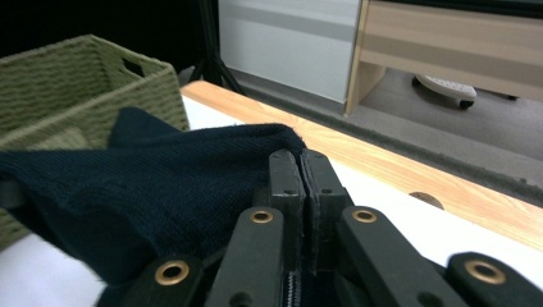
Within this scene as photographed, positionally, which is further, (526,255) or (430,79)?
(430,79)

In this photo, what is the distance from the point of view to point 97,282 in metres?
0.291

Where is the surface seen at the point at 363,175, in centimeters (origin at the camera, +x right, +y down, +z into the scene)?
(13.1, 3.2, 39.6)

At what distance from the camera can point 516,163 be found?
1.264m

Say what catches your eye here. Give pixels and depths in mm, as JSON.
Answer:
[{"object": "dark navy knit garment", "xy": [147, 192], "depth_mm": 120}]

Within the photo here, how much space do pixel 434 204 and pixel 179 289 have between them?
409mm

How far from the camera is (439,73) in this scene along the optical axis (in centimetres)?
121.8

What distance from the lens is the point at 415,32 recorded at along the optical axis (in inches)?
46.76

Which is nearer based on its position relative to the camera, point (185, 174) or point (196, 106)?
point (185, 174)

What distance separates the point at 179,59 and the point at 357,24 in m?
1.014

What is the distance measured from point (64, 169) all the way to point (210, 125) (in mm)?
380

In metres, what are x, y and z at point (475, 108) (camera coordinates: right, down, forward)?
(1.188, -0.262, 1.602)

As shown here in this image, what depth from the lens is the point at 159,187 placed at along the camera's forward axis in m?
0.124

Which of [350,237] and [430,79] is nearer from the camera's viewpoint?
[350,237]

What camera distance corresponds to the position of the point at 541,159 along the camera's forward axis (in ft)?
4.189

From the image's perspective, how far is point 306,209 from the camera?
86 millimetres

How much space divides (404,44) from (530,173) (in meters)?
0.797

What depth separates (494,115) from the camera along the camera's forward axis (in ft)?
5.056
